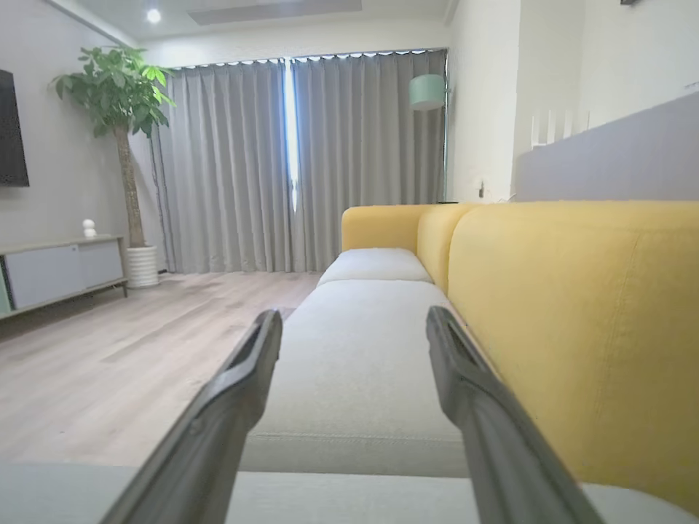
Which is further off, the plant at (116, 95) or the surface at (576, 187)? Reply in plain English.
In terms of distance to the camera, between the plant at (116, 95) and the surface at (576, 187) the larger belongs to the plant at (116, 95).
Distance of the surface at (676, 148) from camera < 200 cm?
yes
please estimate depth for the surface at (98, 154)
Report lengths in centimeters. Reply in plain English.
The surface at (98, 154) lies at roughly 302.2 cm from the camera.
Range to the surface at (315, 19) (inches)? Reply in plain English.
The camera sees the surface at (315, 19) at a depth of 133.9 in.
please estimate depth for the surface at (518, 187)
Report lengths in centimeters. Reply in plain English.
From where the picture was taken, the surface at (518, 187) is about 161.0 cm away.
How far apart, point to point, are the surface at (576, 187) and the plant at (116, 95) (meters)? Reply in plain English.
In the real scene, the surface at (576, 187) and the plant at (116, 95) are separated by 3.203 m, point to point.
